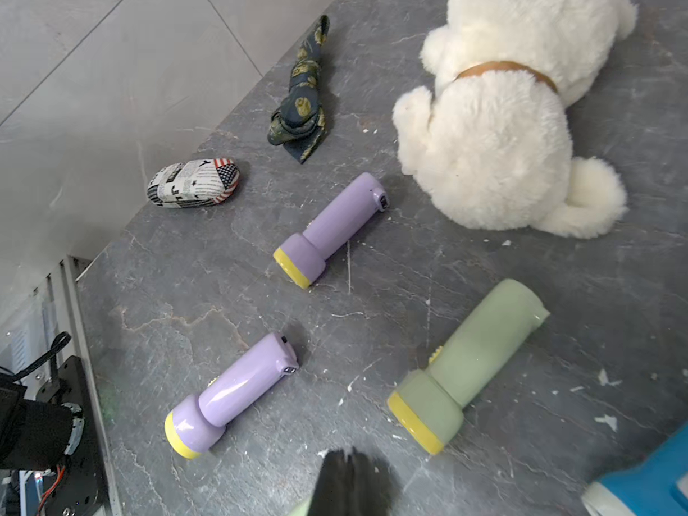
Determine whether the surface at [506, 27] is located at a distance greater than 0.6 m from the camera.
no
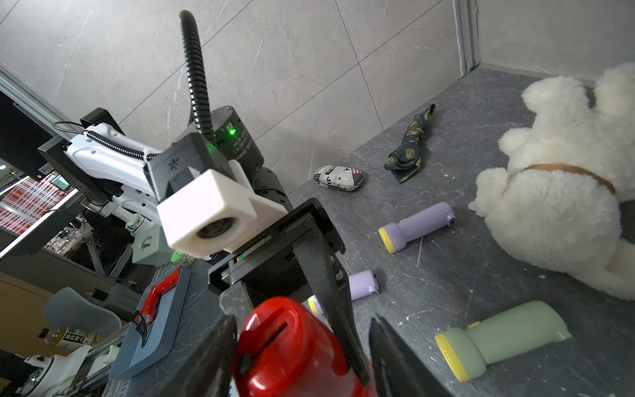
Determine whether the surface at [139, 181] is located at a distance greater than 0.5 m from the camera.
no
